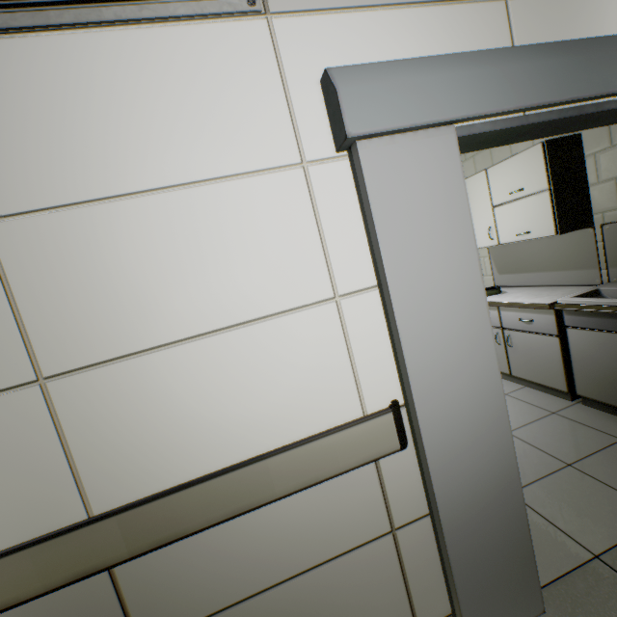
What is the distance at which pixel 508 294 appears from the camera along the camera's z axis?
3381mm

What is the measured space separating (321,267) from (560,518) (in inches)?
81.3

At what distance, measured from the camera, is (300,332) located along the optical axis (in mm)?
1145

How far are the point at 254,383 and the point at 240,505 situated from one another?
16.6 inches

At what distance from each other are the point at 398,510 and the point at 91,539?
3.65 ft

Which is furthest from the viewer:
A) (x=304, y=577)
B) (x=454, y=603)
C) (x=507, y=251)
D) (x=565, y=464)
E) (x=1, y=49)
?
(x=507, y=251)

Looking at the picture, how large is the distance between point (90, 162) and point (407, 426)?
1470 millimetres

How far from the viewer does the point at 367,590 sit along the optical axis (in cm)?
127

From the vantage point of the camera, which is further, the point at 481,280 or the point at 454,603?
the point at 454,603

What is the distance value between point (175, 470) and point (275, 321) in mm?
621

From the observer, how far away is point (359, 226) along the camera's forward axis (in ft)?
3.84

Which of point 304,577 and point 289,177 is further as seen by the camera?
point 304,577

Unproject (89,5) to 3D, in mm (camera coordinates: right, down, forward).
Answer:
(-660, -912, 928)

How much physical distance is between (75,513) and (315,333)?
99cm

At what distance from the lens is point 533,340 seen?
117 inches

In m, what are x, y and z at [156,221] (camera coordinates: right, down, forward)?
(-0.50, -0.29, 1.01)

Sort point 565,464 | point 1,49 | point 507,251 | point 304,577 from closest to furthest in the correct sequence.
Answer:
1. point 1,49
2. point 304,577
3. point 565,464
4. point 507,251

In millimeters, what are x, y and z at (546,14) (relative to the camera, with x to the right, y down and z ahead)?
(1006, -1242, 1306)

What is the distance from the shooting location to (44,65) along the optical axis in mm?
921

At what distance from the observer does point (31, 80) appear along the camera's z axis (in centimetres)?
92

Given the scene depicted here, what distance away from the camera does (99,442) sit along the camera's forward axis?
3.32ft

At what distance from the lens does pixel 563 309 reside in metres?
2.56

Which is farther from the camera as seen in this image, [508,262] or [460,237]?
[508,262]
